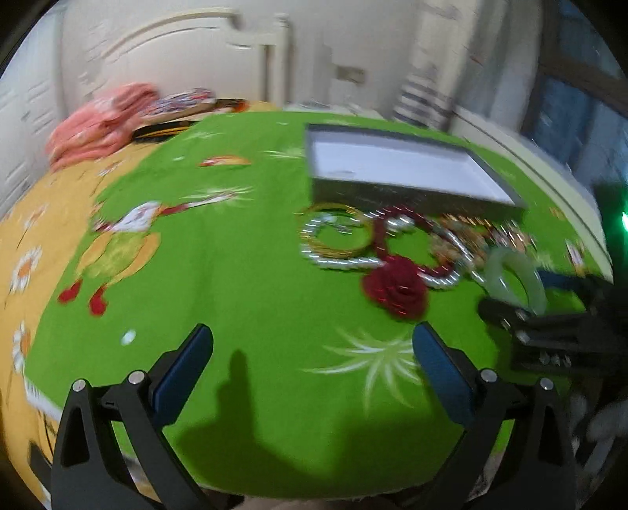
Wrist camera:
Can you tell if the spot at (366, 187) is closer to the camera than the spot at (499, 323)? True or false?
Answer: False.
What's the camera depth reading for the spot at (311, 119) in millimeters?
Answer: 430 mm.
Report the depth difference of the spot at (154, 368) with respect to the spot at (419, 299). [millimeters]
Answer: -74 mm.
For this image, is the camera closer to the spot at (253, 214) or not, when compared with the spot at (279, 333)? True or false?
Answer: False.
